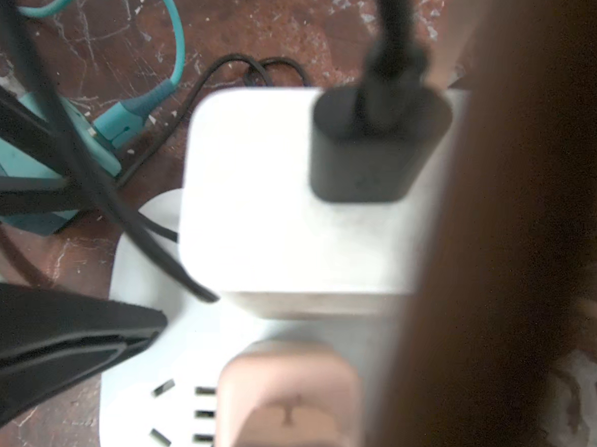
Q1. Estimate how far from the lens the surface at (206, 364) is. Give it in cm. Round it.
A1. 10 centimetres.

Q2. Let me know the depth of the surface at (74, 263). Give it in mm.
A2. 149 millimetres.

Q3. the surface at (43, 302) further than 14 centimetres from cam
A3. No.

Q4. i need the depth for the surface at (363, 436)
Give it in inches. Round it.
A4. 2 inches.

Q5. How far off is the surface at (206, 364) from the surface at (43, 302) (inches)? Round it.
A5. 2 inches.

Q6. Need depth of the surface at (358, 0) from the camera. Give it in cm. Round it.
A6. 17 centimetres.

